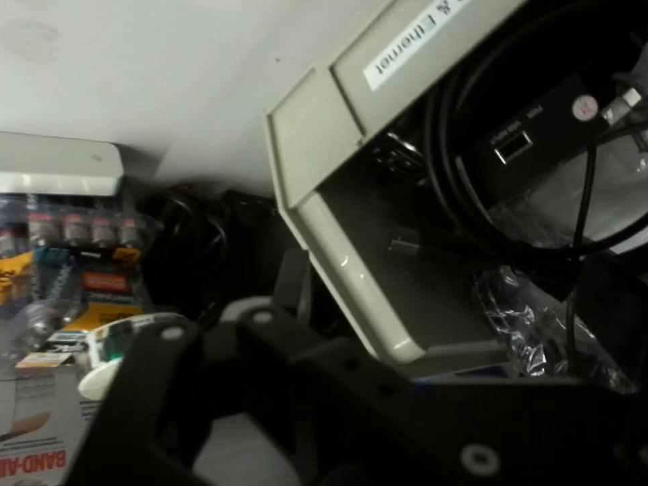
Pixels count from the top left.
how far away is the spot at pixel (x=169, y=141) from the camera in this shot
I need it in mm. Looks like 302 mm.
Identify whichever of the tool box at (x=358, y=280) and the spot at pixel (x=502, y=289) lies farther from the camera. The spot at pixel (x=502, y=289), I'd say.
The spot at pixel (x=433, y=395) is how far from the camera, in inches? Depth: 3.0 in.
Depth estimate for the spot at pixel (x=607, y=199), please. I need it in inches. Its depth is about 10.1 in.
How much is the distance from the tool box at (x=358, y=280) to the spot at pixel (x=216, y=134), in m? About 0.144 m, straight-line.
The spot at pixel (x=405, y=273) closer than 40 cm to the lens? Yep.
